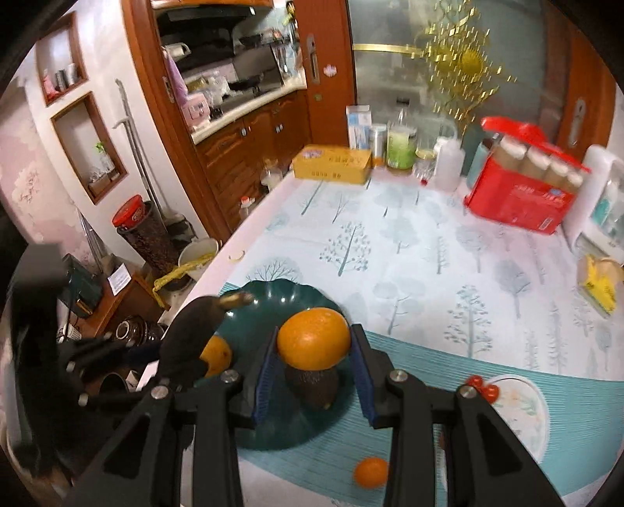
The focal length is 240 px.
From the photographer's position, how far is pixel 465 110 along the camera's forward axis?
0.415m

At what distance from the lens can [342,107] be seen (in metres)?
0.540

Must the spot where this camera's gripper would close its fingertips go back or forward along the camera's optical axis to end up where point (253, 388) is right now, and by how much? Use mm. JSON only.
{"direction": "back", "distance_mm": 55}

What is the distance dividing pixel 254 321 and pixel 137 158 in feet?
3.936

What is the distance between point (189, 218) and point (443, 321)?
1378 mm

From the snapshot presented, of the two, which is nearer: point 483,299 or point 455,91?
point 483,299

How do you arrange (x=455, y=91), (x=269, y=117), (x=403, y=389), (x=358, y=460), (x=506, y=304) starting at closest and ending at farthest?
(x=403, y=389) → (x=358, y=460) → (x=506, y=304) → (x=455, y=91) → (x=269, y=117)

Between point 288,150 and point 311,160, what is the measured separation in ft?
4.999

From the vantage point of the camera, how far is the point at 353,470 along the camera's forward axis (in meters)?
0.201

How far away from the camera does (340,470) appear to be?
0.203 meters

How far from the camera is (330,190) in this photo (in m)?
0.524

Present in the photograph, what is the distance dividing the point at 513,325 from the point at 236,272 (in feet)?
1.586

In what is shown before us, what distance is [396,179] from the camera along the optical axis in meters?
0.529

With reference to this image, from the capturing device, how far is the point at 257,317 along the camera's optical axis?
13.16 inches

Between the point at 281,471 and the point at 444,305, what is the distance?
320 millimetres

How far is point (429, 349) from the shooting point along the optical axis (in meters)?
0.283

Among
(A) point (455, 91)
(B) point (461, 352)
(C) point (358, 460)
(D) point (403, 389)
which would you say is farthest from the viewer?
(A) point (455, 91)

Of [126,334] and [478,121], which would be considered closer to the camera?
[478,121]

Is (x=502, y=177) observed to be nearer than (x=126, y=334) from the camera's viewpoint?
Yes

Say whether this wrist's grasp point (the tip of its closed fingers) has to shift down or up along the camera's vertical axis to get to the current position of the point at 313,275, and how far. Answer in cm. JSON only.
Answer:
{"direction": "up", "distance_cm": 2.6}

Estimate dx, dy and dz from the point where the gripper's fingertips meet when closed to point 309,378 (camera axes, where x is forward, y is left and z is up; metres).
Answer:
(0.102, 0.005, -0.079)

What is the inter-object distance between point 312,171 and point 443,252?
1.154ft

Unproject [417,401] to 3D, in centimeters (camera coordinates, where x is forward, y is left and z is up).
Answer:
(6.3, -3.4, -4.3)

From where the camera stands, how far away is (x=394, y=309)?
32.8 centimetres

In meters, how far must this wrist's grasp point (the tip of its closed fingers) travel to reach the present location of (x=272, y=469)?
0.228

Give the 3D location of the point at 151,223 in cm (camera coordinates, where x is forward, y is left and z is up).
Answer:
(99.7, 82.0, 23.0)

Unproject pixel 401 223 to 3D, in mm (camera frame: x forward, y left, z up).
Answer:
(432, -170, 86)
